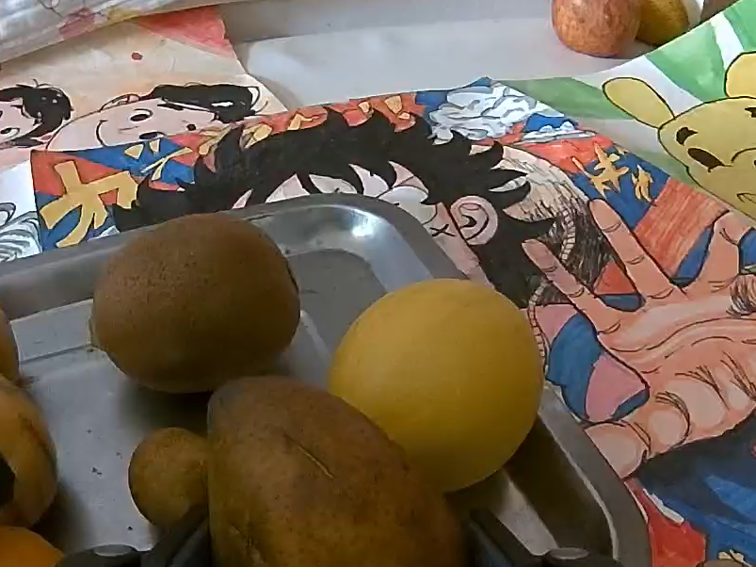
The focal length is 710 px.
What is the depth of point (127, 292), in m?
0.208
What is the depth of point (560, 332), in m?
0.247
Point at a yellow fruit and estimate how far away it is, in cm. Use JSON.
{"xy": [441, 364], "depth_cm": 16.9}
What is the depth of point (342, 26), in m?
0.457
